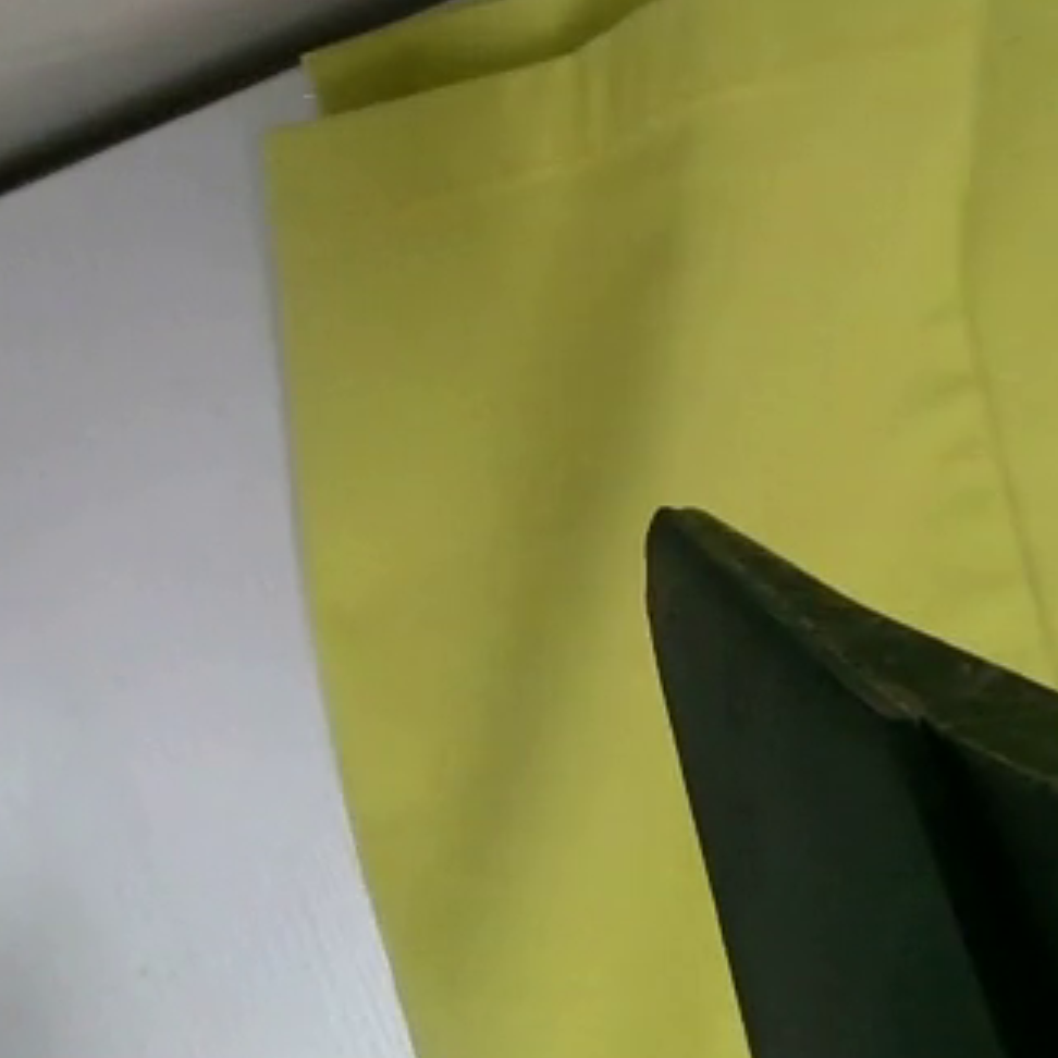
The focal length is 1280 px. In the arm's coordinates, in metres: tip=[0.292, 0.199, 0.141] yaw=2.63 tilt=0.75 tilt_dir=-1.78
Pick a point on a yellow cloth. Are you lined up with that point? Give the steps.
Yellow cloth: pixel (925, 236)
Where the gripper would land if lowered straight down: (486, 368)
Offset right in the picture ≈ 0.083 m
Offset up in the picture ≈ 0.027 m
Picture right, in the arm's axes = (cos(yaw), sin(yaw)) = (cos(2.63), sin(2.63)) = (-0.872, 0.490)
Picture up, in the arm's axes = (-sin(yaw), cos(yaw)) = (-0.490, -0.872)
Move = offset right × picture right + offset up × picture up = 0.083 × (-0.872, 0.490) + 0.027 × (-0.490, -0.872) = (-0.086, 0.017) m
Goal = tip + move = (0.292, 0.199) + (-0.086, 0.017) = (0.206, 0.216) m
Length of the move = √((-0.086)² + 0.017²) = 0.088 m
Lined up (within 0.02 m)? 0.088 ≥ 0.02, so no
